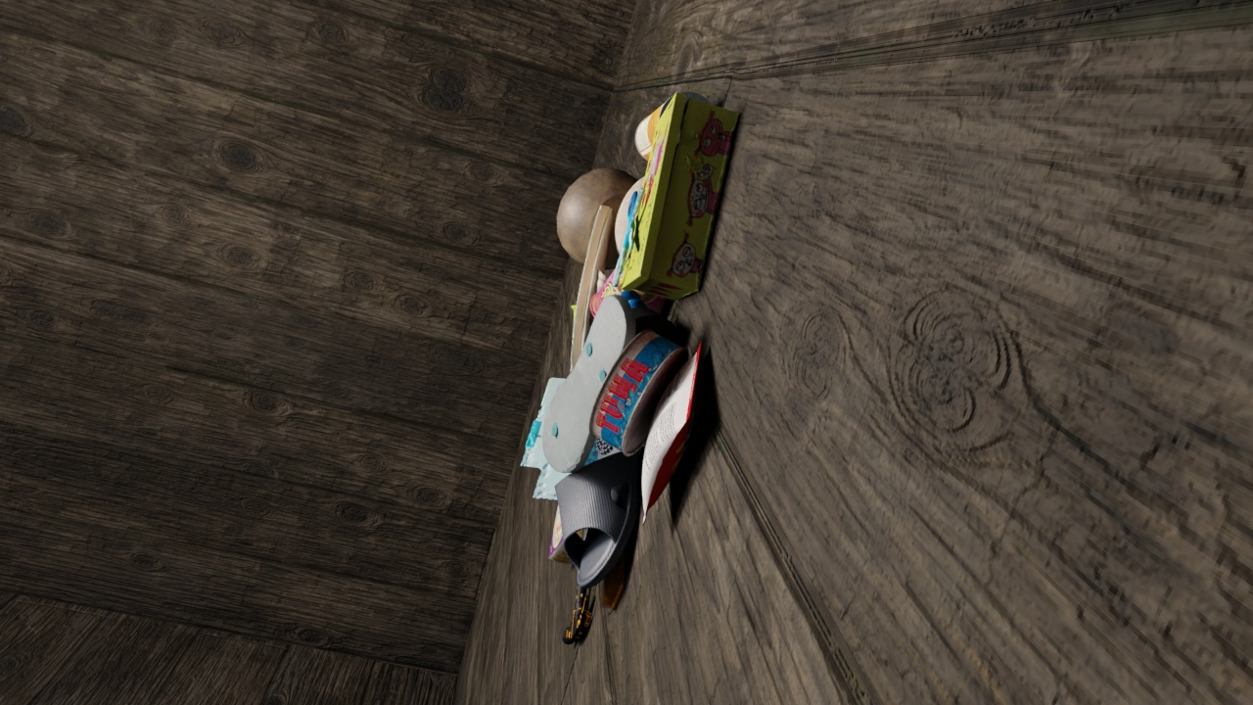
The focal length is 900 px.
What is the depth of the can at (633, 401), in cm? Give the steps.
Edges: (664, 336), (609, 445)
Actual span parallel to the image plane ≈ 12.9 cm
Span in pixels = √((664 − 609)² + (445 − 336)²) = 122 px
Distance = focal length × actual span ÷ span in pixels = 900 × 12.9 ÷ 122 = 95.2 cm
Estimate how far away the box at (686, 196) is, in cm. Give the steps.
Edges: (702, 102), (657, 297)
Actual span parallel to the image plane ≈ 23.9 cm
Span in pixels = √((702 − 657)² + (297 − 102)²) = 200 px
Distance = focal length × actual span ÷ span in pixels = 900 × 23.9 ÷ 200 = 107.5 cm
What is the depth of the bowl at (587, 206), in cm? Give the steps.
Edges: (603, 167), (579, 263)
Actual span parallel to the image plane ≈ 15.6 cm
Span in pixels = √((603 − 579)² + (263 − 167)²) = 99 px
Distance = focal length × actual span ÷ span in pixels = 900 × 15.6 ÷ 99 = 141.8 cm
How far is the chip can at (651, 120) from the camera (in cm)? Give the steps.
Edges: (638, 154), (700, 94)
Actual span parallel to the image plane ≈ 12.0 cm
Span in pixels = √((700 − 638)² + (154 − 94)²) = 86 px
Distance = focal length × actual span ÷ span in pixels = 900 × 12.0 ÷ 86 = 125.6 cm
